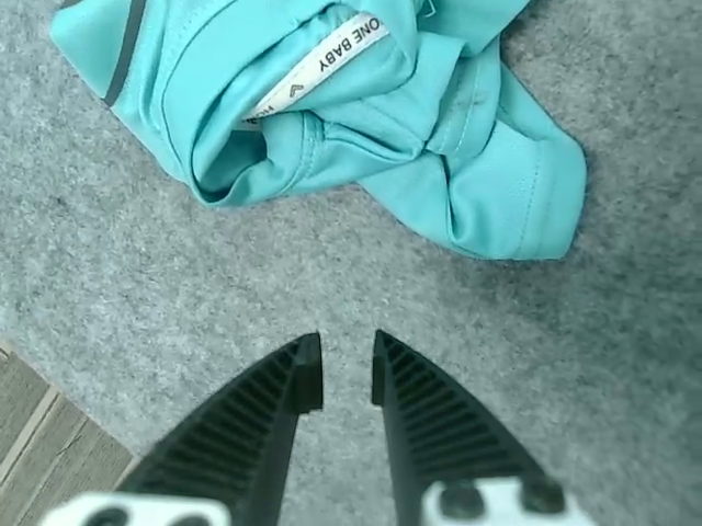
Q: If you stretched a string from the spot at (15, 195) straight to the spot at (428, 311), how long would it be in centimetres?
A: 20.2
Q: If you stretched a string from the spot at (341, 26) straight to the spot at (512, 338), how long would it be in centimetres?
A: 13.3
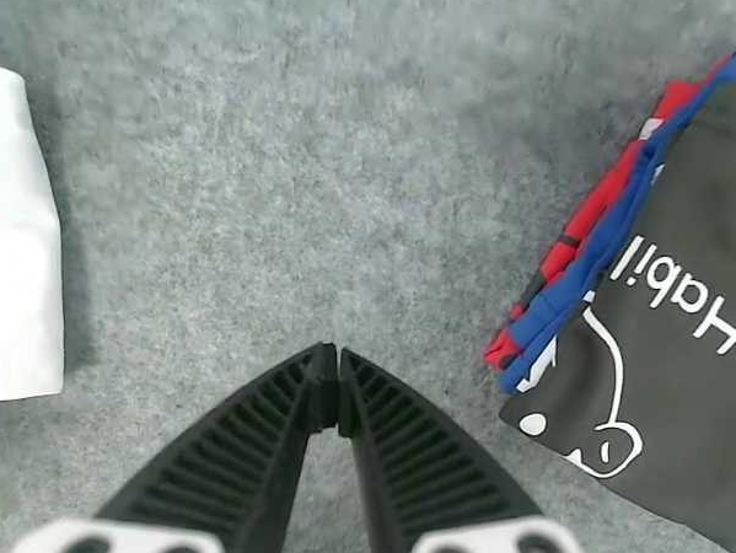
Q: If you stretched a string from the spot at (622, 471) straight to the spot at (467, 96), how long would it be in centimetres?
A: 17.7
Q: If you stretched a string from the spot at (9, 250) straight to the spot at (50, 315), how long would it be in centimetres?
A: 3.4
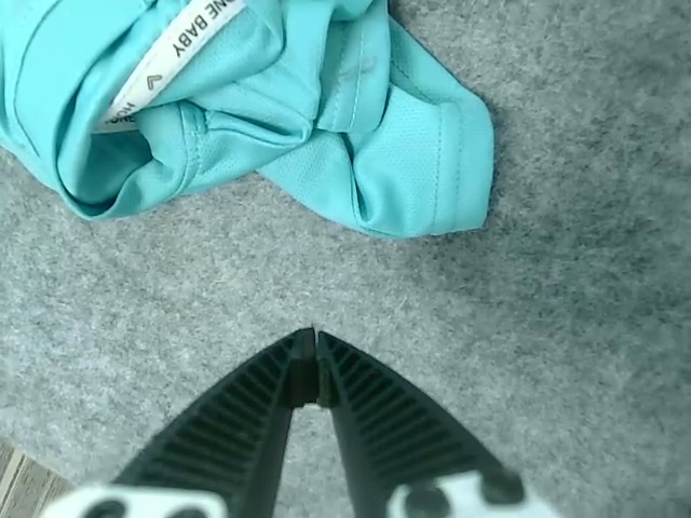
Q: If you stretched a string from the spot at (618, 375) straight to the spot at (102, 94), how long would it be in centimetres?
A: 19.5
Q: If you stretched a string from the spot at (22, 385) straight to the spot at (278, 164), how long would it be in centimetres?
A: 15.7
